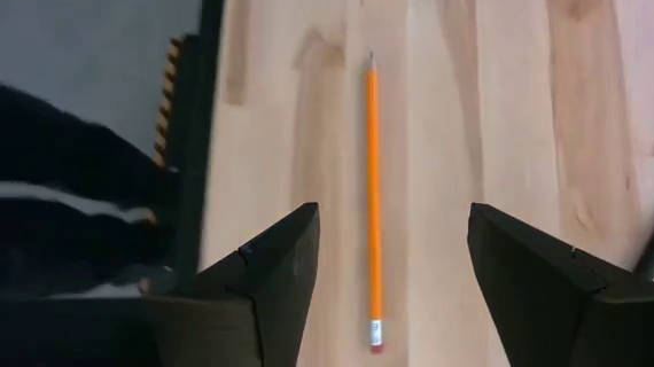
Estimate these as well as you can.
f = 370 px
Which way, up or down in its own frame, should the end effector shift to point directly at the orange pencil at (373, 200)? down
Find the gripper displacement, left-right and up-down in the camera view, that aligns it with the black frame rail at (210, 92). left by 12.8 centimeters; up by 0.2 centimeters
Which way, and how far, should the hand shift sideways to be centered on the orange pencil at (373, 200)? left by 0.5 centimeters
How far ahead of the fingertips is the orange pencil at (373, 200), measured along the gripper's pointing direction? 12.3 centimeters
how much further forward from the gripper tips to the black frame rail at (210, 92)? 18.6 centimeters
